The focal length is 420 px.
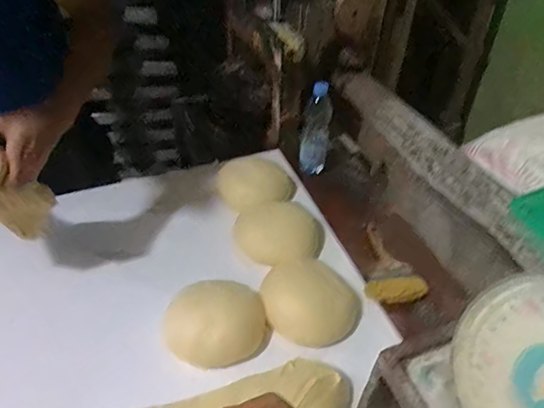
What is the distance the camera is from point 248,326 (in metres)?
0.746

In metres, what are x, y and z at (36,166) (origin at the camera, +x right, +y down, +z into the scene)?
(-0.368, -0.059, 0.663)

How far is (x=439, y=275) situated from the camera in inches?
35.06

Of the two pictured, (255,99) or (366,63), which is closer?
(255,99)

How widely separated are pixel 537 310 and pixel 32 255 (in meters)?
0.874

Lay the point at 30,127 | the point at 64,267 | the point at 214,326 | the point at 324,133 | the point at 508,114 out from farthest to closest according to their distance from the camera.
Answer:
the point at 508,114
the point at 324,133
the point at 64,267
the point at 214,326
the point at 30,127

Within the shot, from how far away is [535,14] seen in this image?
70.21 inches

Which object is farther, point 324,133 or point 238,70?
point 238,70

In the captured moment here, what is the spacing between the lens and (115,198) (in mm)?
1134

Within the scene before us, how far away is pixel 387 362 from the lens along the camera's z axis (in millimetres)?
508

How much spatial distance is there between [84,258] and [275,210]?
42.6 centimetres

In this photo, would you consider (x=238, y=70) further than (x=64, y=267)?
Yes

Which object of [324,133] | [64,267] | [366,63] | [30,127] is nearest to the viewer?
[30,127]

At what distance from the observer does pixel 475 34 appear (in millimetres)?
1934

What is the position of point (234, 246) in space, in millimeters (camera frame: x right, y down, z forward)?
(-82, 94, 933)

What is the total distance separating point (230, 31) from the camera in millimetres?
1198

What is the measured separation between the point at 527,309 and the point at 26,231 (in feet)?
2.668

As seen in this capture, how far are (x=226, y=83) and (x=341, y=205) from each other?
0.524 metres

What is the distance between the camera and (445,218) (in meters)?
1.208

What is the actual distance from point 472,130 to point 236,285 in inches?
71.02

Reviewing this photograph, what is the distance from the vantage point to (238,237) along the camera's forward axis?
3.058 ft

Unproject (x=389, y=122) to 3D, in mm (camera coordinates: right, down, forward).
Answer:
(366, -255, 1322)

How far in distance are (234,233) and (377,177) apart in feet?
2.103
